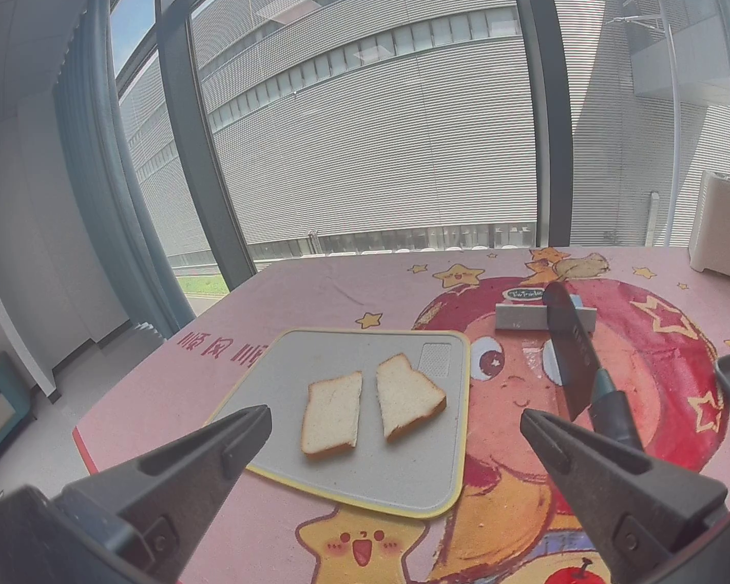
Which of the surface at (393, 413) and the small holder at (528, 312) is at the front, depth-wise? -> The surface at (393, 413)
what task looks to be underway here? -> It looks like a bread-cutting task, with the bread already in two pieces and the knife resting in its holder.
closest to cam between the black knife at (578, 353) and the surface at (356, 106)? -> The black knife at (578, 353)
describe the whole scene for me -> A table with a pink cartoon-print cover stands by large windows facing a grey building. Two pieces of white bread lie on a grey board with a yellow edge, and a black knife rests in a small holder to the right. Two dark gripper jaws reach in from the bottom corners.
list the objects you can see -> Two pieces of bread, a cutting board with a yellow edge, a black knife, a small knife holder, a cartoon-print tablecloth, a curtain, windows and the gripper jaws.
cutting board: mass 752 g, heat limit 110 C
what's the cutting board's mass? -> The cutting board's mass is 752 g.
